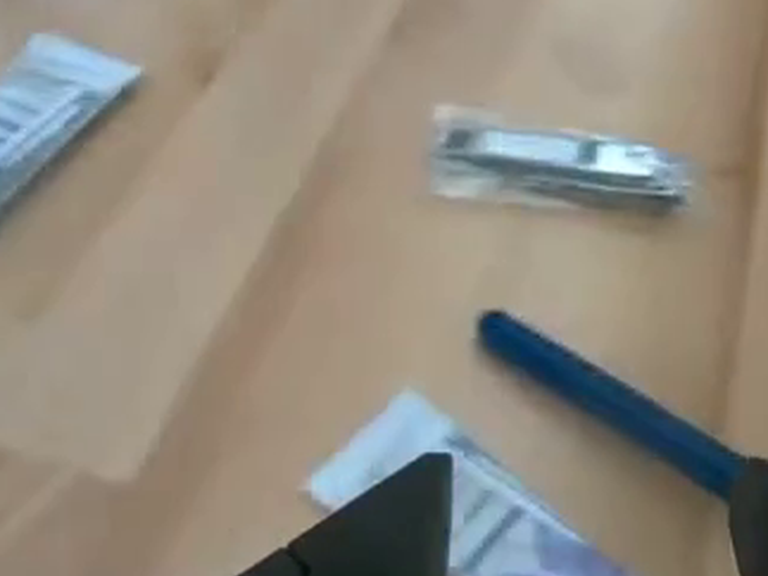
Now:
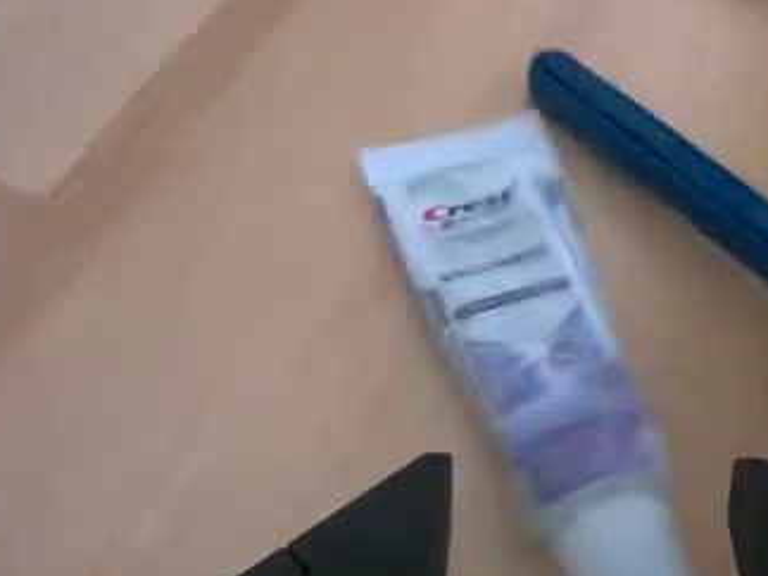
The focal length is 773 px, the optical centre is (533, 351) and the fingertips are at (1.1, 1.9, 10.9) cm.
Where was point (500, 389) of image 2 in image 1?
out of view
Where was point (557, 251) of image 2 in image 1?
[498, 489]
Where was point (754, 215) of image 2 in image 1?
[660, 426]
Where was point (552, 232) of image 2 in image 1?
[485, 476]
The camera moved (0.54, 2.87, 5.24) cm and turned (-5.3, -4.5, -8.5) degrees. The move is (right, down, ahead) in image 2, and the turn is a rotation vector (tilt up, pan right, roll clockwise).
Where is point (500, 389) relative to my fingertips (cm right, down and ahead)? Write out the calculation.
Same point in image 1: out of view, so can't triangulate
Depth ≈ 11.5 cm
Right of the camera = (x - centre x) · depth / focal length = (500 - 533) · 11.5 / 773 = -0.5 cm
Down from the camera = (y - centre y) · depth / focal length = (389 - 351) · 11.5 / 773 = 0.6 cm
Offset = (right, down, depth) - fingertips = (-0.5, 0.6, 11.5) - (1.1, 1.9, 10.9) = (-1.6, -1.3, 0.6) cm
Between the fingers? maybe
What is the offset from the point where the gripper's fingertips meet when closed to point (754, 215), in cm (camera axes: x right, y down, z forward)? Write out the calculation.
Same point in image 1: (660, 426)
Lens distortion: small
Without the rotation = (660, 426) rotated by (5.3, 4.5, 8.5) degrees = (715, 378)
Shift in y = 378 - 215 = 163 px
Pixels from centre = 378 - 351 = 27 px
Depth = (focal length · move down - pixels from centre · move ahead) / shift = (773 · 2.87 - 27 · 5.24) / 163 = (2218.51 - 141.48) / 163 = 2077.03 / 163 = 12.7 cm
Right of the camera = (x - centre x) · depth / focal length = (754 - 533) · 12.7 / 773 = 3.6 cm
Down from the camera = (y - centre y) · depth / focal length = (215 - 351) · 12.7 / 773 = -2.2 cm
Offset = (right, down, depth) - fingertips = (3.6, -2.2, 12.7) - (1.1, 1.9, 10.9) = (2.5, -4.1, 1.8) cm
Between the fingers? no
